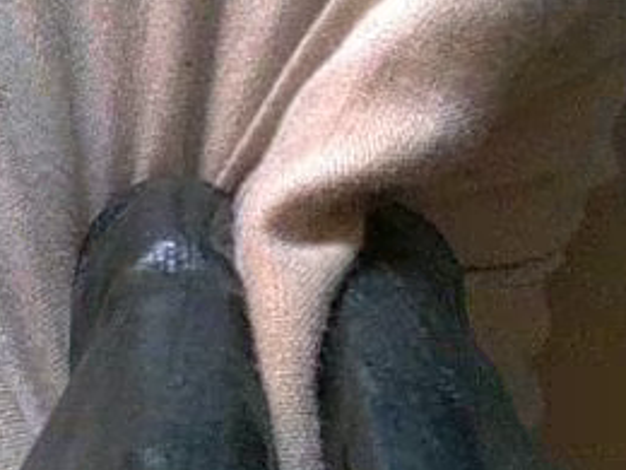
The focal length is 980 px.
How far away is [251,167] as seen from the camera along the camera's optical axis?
0.325 feet

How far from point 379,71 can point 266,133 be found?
0.064ft

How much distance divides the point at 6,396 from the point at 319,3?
0.047 metres

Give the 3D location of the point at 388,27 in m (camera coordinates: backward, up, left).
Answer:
(-0.077, 0.016, -0.006)

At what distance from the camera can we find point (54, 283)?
0.283 feet

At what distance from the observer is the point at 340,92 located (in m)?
0.078

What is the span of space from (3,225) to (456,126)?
4.1cm

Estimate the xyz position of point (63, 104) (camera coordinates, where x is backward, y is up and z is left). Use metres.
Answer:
(-0.085, 0.012, 0.023)

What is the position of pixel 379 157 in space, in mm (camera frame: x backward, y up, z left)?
(-79, 6, -5)

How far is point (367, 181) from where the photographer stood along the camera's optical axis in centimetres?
7.5

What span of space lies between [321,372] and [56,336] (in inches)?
1.28

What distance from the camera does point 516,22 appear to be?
7.5cm

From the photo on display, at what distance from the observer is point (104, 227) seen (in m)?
0.088

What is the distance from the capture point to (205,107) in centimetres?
8.6

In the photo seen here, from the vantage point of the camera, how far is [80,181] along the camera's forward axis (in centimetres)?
8.7

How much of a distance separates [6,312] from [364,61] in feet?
0.129

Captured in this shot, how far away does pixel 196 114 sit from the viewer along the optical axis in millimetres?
87

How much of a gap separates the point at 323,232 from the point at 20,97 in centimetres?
3.0
